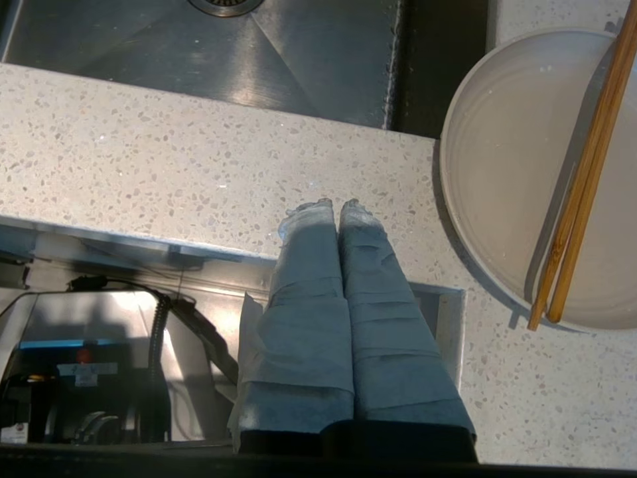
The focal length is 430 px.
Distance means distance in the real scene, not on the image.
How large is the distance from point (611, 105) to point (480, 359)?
0.589ft

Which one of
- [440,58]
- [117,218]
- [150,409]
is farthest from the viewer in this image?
[150,409]

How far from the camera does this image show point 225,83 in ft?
1.72

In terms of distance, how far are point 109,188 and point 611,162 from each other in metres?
0.34

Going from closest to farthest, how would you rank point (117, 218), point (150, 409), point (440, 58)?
1. point (117, 218)
2. point (440, 58)
3. point (150, 409)

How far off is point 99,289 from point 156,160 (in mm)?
707

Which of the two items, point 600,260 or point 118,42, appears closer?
point 600,260

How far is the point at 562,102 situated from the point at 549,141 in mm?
30

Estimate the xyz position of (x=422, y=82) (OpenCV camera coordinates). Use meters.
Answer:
(0.113, -0.172, 0.481)

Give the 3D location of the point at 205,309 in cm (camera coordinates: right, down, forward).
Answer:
(-25.5, 15.7, 95.2)

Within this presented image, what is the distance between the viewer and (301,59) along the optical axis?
545 mm

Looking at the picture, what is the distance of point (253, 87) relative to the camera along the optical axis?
0.53m

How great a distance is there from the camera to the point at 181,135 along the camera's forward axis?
275mm

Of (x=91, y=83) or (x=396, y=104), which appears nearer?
(x=91, y=83)

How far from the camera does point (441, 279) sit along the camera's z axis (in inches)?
11.16

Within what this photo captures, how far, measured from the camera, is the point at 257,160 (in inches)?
11.01

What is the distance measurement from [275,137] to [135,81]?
322mm

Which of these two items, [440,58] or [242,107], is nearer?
[242,107]

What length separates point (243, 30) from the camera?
543 millimetres

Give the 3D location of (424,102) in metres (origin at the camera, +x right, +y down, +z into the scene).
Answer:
(0.111, -0.143, 0.460)

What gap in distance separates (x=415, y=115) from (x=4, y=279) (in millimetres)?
973

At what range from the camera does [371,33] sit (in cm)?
56.2

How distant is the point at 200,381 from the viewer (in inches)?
32.81
